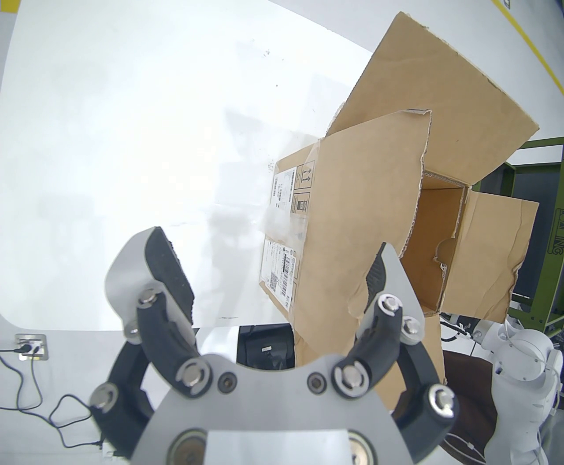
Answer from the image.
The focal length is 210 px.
Distance from camera to the spot at pixel (461,172) minus distance to the spot at pixel (465,134): what is it?

2.6 inches

Next, the distance between the spot at pixel (465,134) and the spot at pixel (150,55).

17.7 inches

I want to know how far the spot at pixel (194,153) is from the camera.

13.5 inches

Quick one: depth of the spot at pixel (146,293)?

3.1 inches

